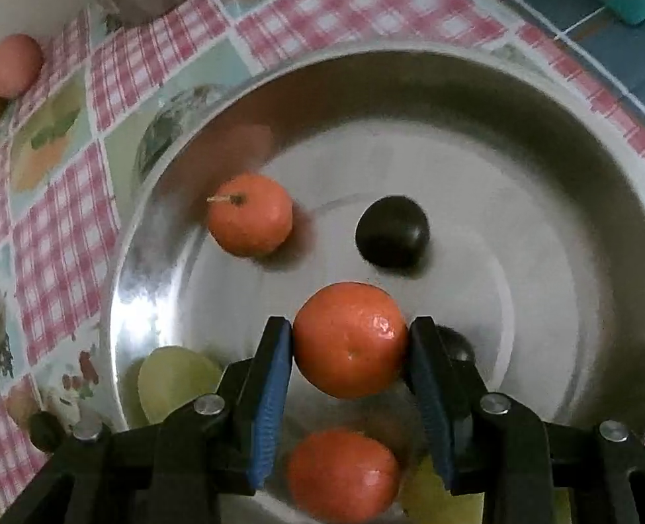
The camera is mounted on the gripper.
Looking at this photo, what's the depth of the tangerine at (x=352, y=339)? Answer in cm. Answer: ~11.3 cm
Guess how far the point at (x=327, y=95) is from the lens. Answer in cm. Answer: ~17.1 cm
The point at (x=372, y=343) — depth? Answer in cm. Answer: ~11.3 cm
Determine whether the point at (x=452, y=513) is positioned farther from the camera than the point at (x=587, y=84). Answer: no
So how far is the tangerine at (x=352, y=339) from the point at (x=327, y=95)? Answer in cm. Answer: ~11.3 cm
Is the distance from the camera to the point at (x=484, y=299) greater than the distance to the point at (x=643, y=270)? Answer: yes
